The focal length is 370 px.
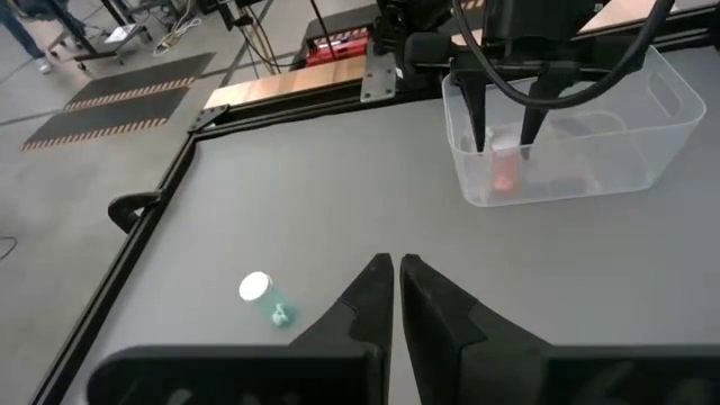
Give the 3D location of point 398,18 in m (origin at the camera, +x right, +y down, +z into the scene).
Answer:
(0.043, -0.226, 0.437)

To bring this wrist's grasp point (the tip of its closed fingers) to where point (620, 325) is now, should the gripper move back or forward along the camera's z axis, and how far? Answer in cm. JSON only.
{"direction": "forward", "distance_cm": 16.3}

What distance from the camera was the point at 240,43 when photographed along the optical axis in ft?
10.179

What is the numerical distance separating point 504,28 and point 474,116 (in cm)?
7.7

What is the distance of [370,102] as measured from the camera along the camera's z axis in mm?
527

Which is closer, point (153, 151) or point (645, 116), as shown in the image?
point (645, 116)

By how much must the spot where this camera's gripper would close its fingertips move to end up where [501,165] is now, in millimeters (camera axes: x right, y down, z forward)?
(115, -55, 219)

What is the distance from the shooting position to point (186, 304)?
39.7cm

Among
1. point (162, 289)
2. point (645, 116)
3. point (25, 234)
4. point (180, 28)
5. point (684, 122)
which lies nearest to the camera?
point (684, 122)

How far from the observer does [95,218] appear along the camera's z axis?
6.614ft

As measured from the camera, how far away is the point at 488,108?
46.4 cm

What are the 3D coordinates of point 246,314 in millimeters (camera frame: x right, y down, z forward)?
(-118, 110, 367)

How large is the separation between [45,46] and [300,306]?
5.031 meters

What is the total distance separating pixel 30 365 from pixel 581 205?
6.675ft

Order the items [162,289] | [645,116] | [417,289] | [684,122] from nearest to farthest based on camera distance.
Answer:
1. [417,289]
2. [684,122]
3. [645,116]
4. [162,289]

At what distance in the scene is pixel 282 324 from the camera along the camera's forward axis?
0.342 m

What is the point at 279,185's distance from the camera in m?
0.481

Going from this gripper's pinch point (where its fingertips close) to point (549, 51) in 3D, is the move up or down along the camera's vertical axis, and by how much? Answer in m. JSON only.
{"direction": "up", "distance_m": 0.143}

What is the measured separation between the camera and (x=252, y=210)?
0.463 m

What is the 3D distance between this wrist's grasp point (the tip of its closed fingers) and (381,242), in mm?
270

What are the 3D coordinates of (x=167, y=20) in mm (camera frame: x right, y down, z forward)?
(-2047, -1933, 3760)

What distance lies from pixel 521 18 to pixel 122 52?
458.0 centimetres

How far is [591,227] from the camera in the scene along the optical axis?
32.8 cm

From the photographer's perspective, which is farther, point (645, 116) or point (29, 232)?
point (29, 232)

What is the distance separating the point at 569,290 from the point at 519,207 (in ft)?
0.310

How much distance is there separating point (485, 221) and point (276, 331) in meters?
0.230

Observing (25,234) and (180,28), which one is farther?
(180,28)
